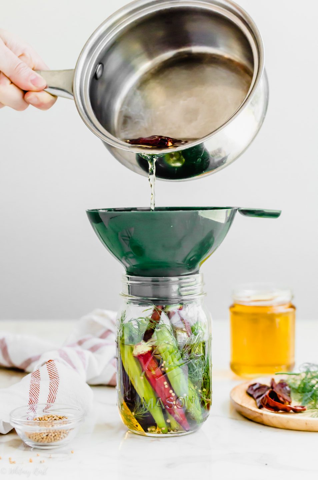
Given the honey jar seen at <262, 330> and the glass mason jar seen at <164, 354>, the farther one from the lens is the honey jar.
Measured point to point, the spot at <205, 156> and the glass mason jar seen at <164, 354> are 18.2 cm apart.
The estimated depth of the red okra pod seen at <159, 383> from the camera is 65.2 cm.
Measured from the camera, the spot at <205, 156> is 71.6 cm away.
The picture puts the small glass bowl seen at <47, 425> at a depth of 63.5 cm.
